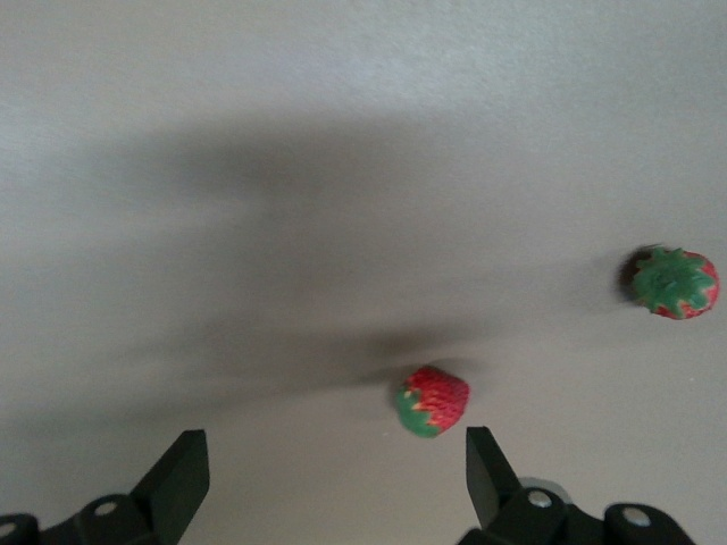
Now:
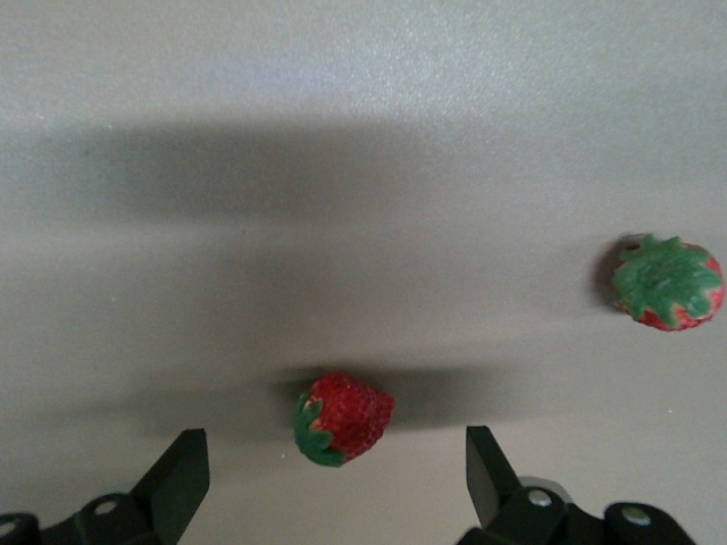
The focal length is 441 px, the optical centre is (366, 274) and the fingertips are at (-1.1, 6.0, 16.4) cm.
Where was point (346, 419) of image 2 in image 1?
[439, 402]
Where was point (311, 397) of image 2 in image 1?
[410, 388]
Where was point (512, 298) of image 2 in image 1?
[555, 301]
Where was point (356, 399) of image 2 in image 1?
[443, 387]
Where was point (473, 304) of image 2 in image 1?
[524, 309]
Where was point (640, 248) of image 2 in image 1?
[651, 258]
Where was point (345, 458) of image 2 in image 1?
[439, 431]
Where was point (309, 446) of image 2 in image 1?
[411, 424]
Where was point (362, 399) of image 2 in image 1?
[448, 387]
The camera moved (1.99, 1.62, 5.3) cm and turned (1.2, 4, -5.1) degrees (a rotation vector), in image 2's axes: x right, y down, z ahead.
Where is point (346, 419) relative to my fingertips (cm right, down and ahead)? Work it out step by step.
Match in image 1: (439, 402)
Lens distortion: small
With the camera's turn undone = (439, 402) rotated by (-1.2, -4, 5.1) degrees = (396, 416)
Shift in x = 396 - 346 = 50 px
Pixels from centre = 396 - 366 = 30 px
Depth = (focal length × move right - pixels from centre × move ahead) / shift = (441 × 1.99 - 30 × 5.3) / 50 = (877.59 - 159) / 50 = 718.59 / 50 = 14.4 cm
Right of the camera = (x - centre x) × depth / focal length = (346 - 366) × 14.4 / 441 = -0.7 cm
Down from the camera = (y - centre y) × depth / focal length = (419 - 274) × 14.4 / 441 = 4.7 cm
From the fingertips = (right, down, depth) - fingertips = (-0.7, 4.7, 14.4) - (-1.1, 6.0, 16.4) = (0.4, -1.3, -2.0) cm
Is that point where the fingertips would close? maybe
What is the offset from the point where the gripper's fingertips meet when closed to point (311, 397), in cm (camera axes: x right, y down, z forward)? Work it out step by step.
Match in image 1: (410, 388)
Lens distortion: small
With the camera's turn undone = (410, 388) rotated by (-1.2, -4, 5.1) degrees = (369, 400)
Shift in x = 369 - 311 = 58 px
Pixels from centre = 369 - 366 = 3 px
Depth = (focal length × move right - pixels from centre × move ahead) / shift = (441 × 1.99 - 3 × 5.3) / 58 = (877.59 - 15.9) / 58 = 861.69 / 58 = 14.9 cm
Right of the camera = (x - centre x) × depth / focal length = (311 - 366) × 14.9 / 441 = -1.9 cm
Down from the camera = (y - centre y) × depth / focal length = (397 - 274) × 14.9 / 441 = 4.2 cm
From the fingertips = (right, down, depth) - fingertips = (-1.9, 4.2, 14.9) - (-1.1, 6.0, 16.4) = (-0.8, -1.8, -1.5) cm
Is that point where the fingertips would close? no
